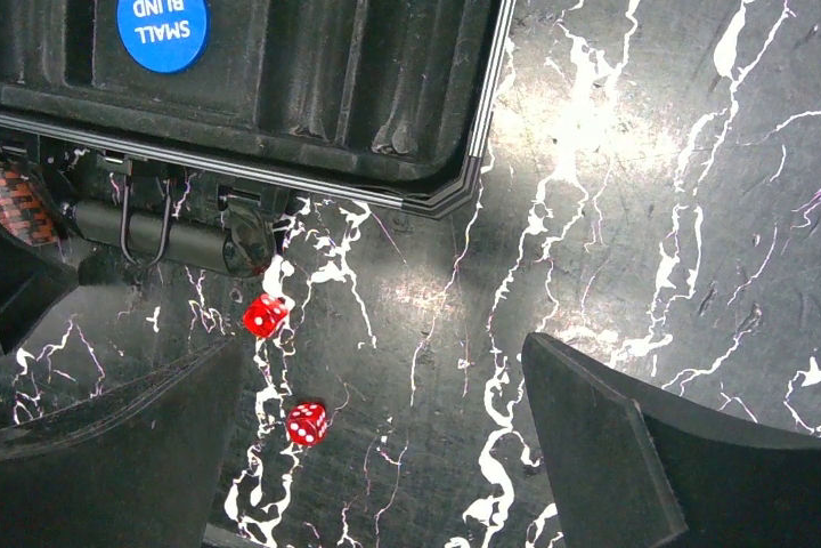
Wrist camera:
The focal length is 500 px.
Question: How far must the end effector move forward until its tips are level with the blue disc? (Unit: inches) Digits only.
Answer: 6.7

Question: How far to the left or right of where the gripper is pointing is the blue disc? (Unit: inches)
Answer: left: 4.0

